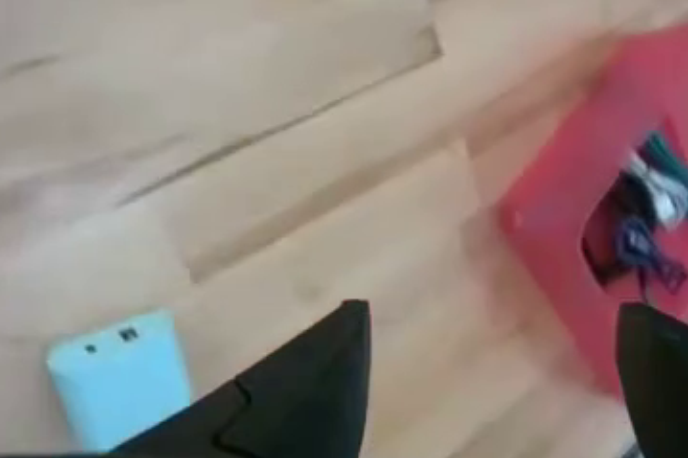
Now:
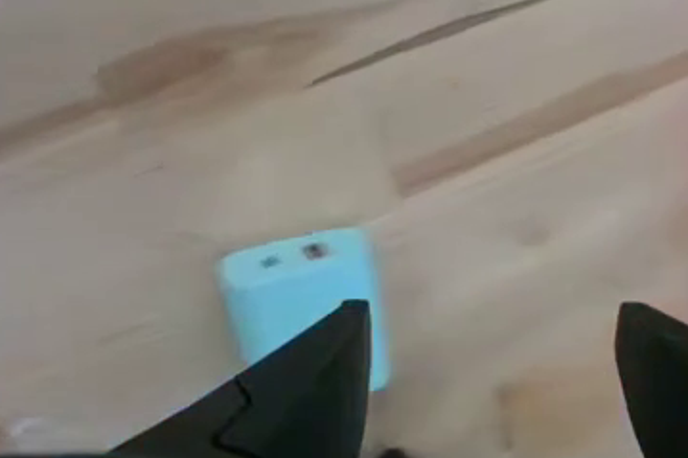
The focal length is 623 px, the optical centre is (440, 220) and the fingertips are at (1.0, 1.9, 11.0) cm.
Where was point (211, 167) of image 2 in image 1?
[32, 281]
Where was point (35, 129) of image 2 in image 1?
out of view
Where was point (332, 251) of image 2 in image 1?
[144, 332]
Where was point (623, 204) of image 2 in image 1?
[382, 261]
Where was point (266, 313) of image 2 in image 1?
[91, 391]
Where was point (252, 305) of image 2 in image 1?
[77, 387]
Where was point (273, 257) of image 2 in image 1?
[92, 345]
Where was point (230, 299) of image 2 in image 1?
[58, 385]
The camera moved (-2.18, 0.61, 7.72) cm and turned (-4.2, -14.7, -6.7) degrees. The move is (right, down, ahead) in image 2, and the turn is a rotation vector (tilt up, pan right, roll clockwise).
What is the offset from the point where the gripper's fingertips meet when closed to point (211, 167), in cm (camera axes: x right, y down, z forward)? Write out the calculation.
Match in image 1: (32, 281)
Lens distortion: small
Corrected for the turn = (32, 281) rotated by (4.2, 14.7, 6.7) degrees = (230, 197)
Parallax in y = 197 - 167 = 30 px
Pixels from centre = 197 - 220 = -23 px
Depth = (focal length × move down - pixels from centre × move ahead) / parallax = (623 × 0.61 - (-23) × 7.72) / 30 = (380.03 - (-177.56)) / 30 = 557.59 / 30 = 18.6 cm
Right of the camera = (x - centre x) × depth / focal length = (211 - 440) × 18.6 / 623 = -6.8 cm
Down from the camera = (y - centre y) × depth / focal length = (167 - 220) × 18.6 / 623 = -1.6 cm
Offset = (right, down, depth) - fingertips = (-6.8, -1.6, 18.6) - (1.0, 1.9, 11.0) = (-7.8, -3.5, 7.6) cm
Would the fingertips close on that exact spot? no
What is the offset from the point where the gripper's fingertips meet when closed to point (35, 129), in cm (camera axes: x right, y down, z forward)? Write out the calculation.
Match in image 1: out of view, so can't triangulate
Depth ≈ 15.7 cm
Right of the camera = (x - centre x) × depth / focal length = (35 - 440) × 15.7 / 623 = -10.2 cm
Down from the camera = (y - centre y) × depth / focal length = (129 - 220) × 15.7 / 623 = -2.3 cm
Offset = (right, down, depth) - fingertips = (-10.2, -2.3, 15.7) - (1.0, 1.9, 11.0) = (-11.2, -4.2, 4.7) cm
Would the fingertips close on that exact spot? no
